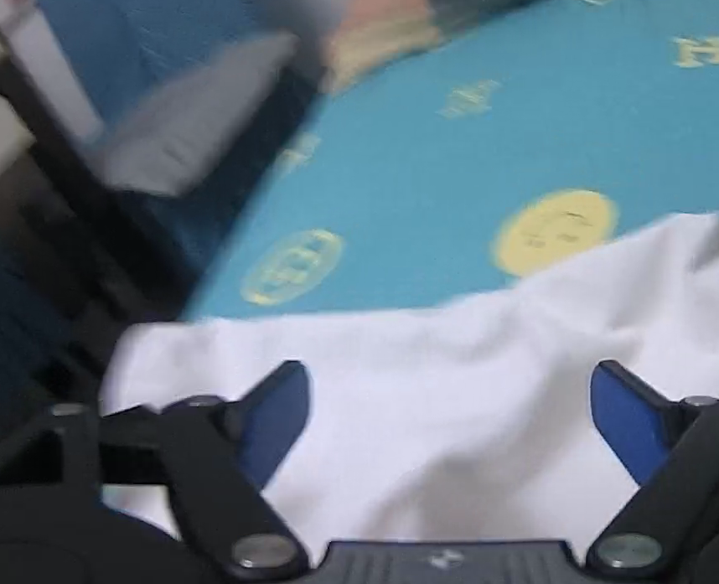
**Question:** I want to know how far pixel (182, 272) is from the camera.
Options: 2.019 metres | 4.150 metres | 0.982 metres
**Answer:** 0.982 metres

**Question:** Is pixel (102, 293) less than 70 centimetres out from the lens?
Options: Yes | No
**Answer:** No

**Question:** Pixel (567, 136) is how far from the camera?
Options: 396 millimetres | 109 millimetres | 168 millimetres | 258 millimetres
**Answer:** 396 millimetres

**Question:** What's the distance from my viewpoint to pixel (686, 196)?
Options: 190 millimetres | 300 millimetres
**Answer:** 300 millimetres

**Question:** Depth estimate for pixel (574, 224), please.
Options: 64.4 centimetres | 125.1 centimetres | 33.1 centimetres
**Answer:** 33.1 centimetres

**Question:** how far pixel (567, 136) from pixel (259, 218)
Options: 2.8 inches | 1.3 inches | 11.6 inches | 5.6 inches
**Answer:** 11.6 inches

